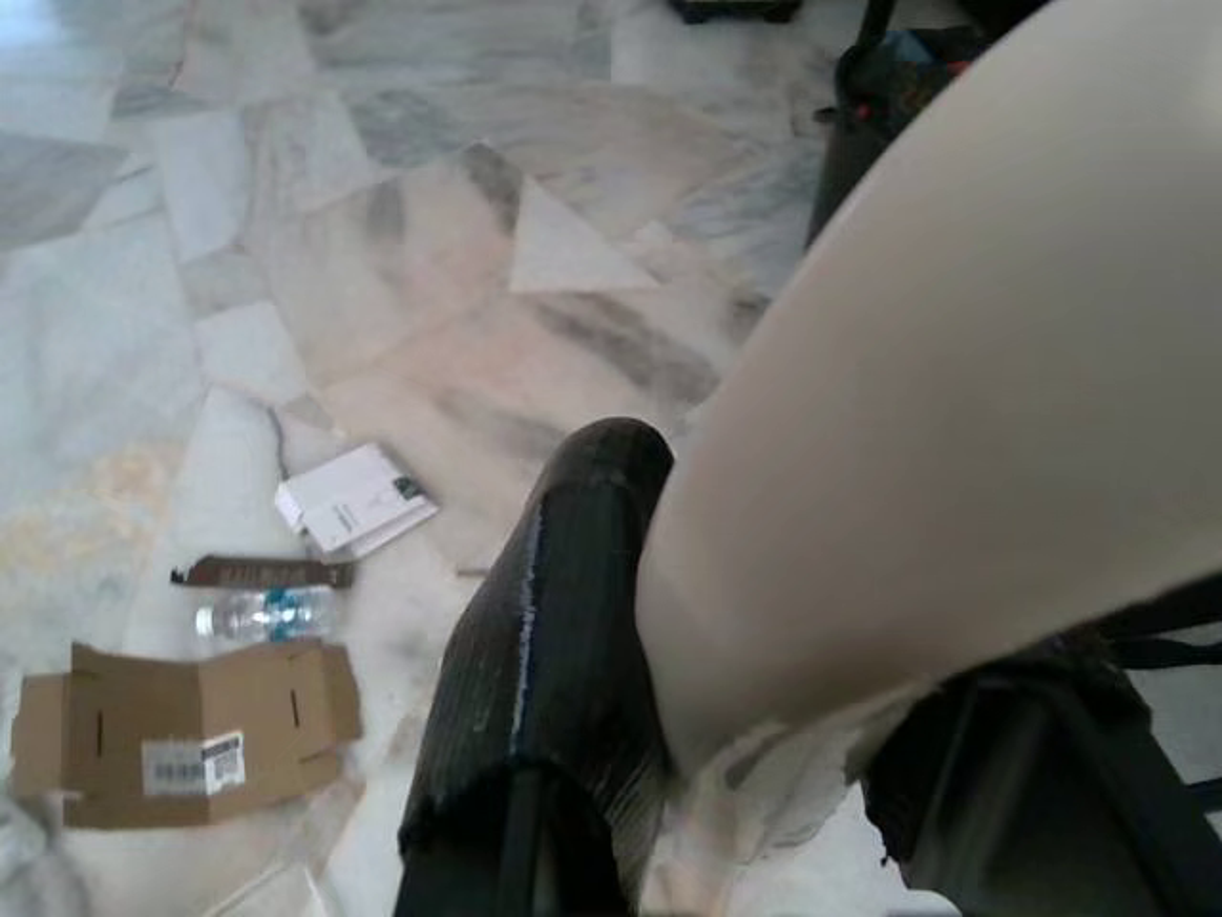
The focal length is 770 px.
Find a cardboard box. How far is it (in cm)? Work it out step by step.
Position in the image: (155, 744)
Endpoints: (184, 663), (187, 824)
Span in the image = √((187 − 184)² + (824 − 663)²) = 161 px
Physical span ≈ 15.0 cm
Distance = focal length × physical span / span in the image = 770 × 15.0 / 161 = 71.7 cm
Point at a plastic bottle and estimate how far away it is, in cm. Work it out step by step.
Position in the image: (273, 616)
Endpoints: (195, 620), (334, 611)
Span in the image = √((334 − 195)² + (620 − 611)²) = 139 px
Physical span ≈ 13.7 cm
Distance = focal length × physical span / span in the image = 770 × 13.7 / 139 = 75.9 cm
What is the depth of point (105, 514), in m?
0.870
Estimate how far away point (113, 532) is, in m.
0.859
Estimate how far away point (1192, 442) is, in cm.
5.6
